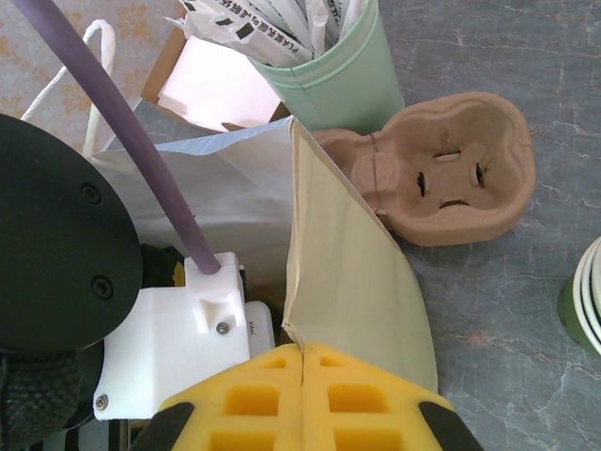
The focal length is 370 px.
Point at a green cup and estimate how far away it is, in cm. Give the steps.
Pixel: (347, 88)
Opposite edges: (288, 109), (391, 56)
Size in the image = sqrt((391 - 288)^2 + (109 - 56)^2) = 116 px
True size: about 9.5 cm
Distance from the camera = focal length * true size / size in the image = 370 * 9.5 / 116 = 30.3 cm
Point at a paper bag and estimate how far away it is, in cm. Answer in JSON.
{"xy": [336, 274], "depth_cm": 12.0}
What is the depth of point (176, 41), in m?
0.482
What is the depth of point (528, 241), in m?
0.305
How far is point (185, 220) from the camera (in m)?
0.110
